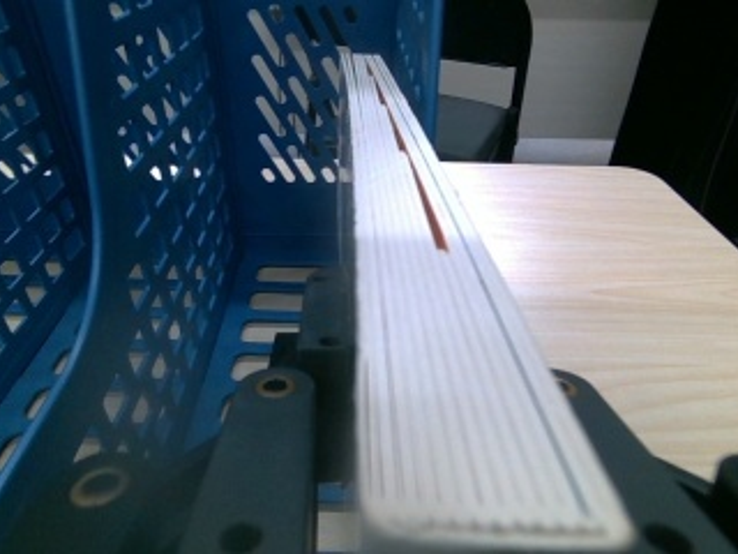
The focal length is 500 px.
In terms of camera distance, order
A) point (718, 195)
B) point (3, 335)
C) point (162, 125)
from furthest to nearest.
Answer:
1. point (718, 195)
2. point (3, 335)
3. point (162, 125)

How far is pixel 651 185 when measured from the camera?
1.351 feet

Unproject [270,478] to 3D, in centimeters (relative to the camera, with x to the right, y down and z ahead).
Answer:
(-1.2, 2.4, 6.0)

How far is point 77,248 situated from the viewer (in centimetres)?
26.1

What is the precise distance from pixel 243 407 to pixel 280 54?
7.93 inches

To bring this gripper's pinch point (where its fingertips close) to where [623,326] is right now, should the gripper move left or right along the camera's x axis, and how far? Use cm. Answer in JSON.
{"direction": "right", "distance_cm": 13.3}

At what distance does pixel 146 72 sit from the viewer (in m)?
0.151

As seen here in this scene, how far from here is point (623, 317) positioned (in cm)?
27.9

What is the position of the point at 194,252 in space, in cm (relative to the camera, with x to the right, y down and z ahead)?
(-7.2, -1.0, 20.3)

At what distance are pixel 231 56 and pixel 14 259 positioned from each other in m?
0.134

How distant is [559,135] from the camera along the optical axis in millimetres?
2114

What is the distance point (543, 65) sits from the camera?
1965 mm

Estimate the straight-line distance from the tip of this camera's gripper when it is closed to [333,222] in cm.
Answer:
18.9

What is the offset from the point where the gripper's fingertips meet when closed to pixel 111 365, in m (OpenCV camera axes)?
(-0.071, 0.017, 0.017)

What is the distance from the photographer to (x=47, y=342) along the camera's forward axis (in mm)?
232

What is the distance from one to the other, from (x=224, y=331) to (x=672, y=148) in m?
1.663

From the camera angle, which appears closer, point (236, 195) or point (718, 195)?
point (236, 195)

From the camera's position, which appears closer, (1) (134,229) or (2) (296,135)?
(1) (134,229)

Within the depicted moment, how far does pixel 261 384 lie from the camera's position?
0.078 metres

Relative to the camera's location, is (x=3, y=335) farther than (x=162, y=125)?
Yes

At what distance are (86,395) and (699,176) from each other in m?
1.721

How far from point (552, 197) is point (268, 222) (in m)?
0.223

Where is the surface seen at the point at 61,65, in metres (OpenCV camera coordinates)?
(-0.144, -0.099, 0.225)

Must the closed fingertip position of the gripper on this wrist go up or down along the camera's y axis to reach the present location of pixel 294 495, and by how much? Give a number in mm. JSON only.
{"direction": "down", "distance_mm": 19}

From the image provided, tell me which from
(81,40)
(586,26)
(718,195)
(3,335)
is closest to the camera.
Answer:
(81,40)

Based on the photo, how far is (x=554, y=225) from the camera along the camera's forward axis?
14.01 inches

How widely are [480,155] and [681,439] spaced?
36.71 inches
